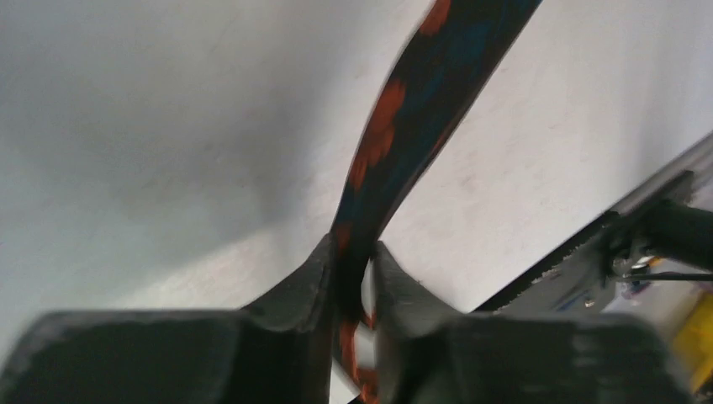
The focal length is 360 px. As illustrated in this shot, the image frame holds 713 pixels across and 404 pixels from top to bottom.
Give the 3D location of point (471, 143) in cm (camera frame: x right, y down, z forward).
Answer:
(7.0, -3.7, 22.5)

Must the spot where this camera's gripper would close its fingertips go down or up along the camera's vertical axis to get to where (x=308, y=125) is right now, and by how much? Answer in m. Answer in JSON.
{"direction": "up", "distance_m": 0.052}

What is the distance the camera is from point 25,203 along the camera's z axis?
116mm

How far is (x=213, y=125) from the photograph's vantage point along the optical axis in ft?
0.46

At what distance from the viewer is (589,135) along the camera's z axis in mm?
305

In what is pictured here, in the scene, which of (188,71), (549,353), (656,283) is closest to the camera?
(549,353)

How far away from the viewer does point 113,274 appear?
13.5cm

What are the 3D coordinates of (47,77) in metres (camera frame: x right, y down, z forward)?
(-0.096, -0.039, 0.111)

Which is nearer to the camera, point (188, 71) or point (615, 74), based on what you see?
point (188, 71)

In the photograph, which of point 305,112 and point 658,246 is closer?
point 305,112

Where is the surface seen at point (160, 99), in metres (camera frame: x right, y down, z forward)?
(-0.071, -0.037, 0.128)

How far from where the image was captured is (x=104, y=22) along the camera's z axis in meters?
0.12

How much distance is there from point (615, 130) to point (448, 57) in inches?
12.15

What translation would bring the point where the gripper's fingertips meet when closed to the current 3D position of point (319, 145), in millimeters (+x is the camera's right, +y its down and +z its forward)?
(-16, -44, 19)

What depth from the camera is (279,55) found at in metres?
0.15

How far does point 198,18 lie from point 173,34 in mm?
11

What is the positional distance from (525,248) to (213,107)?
0.850 ft

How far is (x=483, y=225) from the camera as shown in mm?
255

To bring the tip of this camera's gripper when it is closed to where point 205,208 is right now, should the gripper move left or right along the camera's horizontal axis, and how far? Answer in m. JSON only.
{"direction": "left", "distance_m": 0.060}

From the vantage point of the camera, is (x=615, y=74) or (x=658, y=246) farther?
(x=658, y=246)

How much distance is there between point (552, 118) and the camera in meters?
0.27

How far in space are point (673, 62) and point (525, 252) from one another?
0.26m

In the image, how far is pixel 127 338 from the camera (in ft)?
0.11

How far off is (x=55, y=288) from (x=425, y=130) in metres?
0.14

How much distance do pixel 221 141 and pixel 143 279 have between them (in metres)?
0.06

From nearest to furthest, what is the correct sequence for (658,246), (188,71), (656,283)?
(188,71) < (658,246) < (656,283)

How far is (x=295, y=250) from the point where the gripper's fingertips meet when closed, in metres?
0.04
